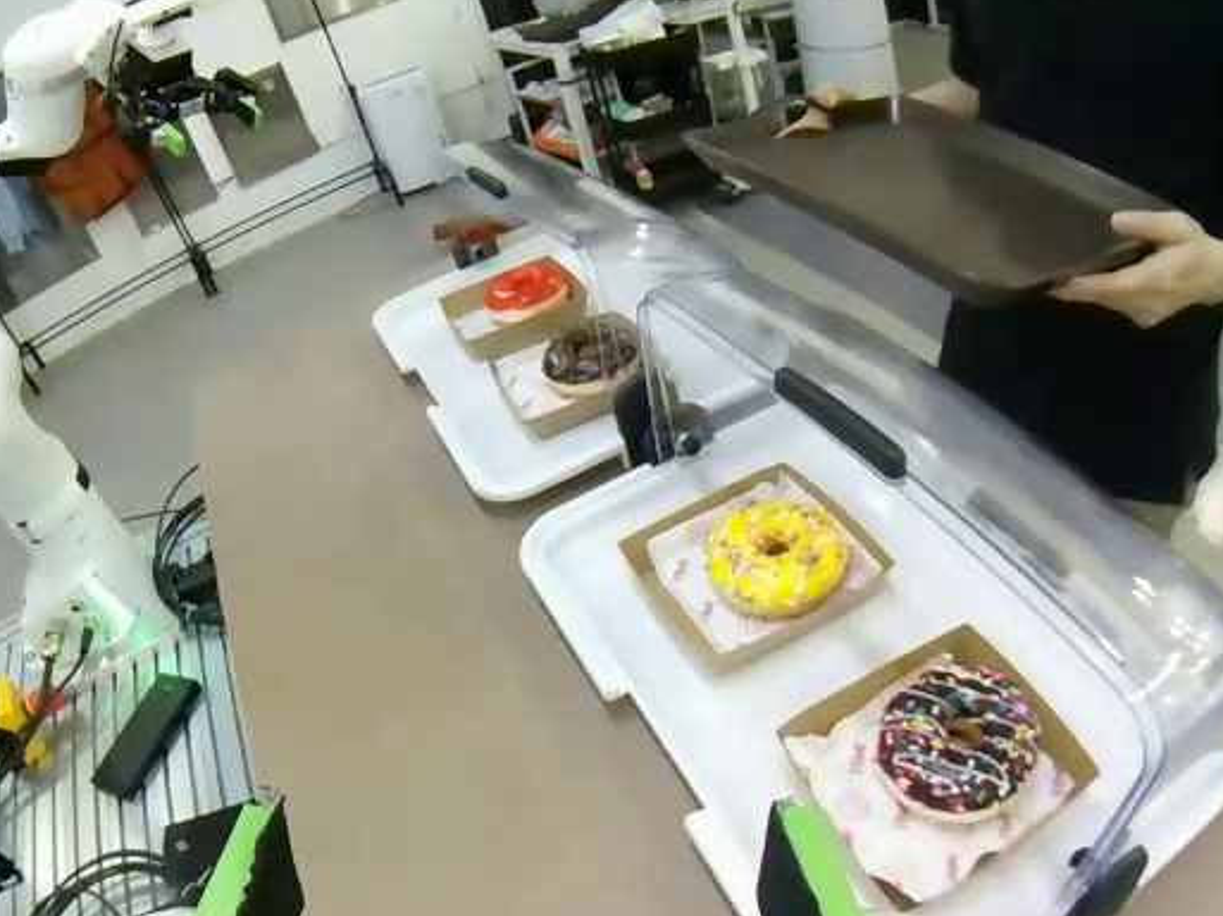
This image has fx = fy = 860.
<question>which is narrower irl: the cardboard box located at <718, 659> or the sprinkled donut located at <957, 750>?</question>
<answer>The sprinkled donut</answer>
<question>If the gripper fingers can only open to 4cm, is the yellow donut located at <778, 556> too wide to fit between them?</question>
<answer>Yes</answer>
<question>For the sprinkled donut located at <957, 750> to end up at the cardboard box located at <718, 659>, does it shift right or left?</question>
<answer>Left</answer>
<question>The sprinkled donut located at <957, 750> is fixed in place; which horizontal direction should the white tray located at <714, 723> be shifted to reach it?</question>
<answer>Right</answer>
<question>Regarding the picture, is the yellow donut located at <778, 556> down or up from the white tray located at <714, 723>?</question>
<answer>Up</answer>
